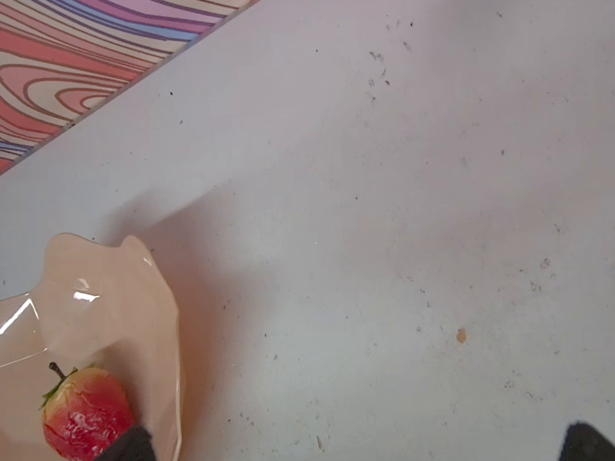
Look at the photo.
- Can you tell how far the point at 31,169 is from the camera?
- 582 mm
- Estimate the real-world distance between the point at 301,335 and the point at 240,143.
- 183 mm
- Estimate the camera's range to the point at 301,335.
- 312 mm
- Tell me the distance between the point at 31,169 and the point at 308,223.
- 428 mm
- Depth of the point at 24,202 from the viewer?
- 564 mm
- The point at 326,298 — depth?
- 311 mm
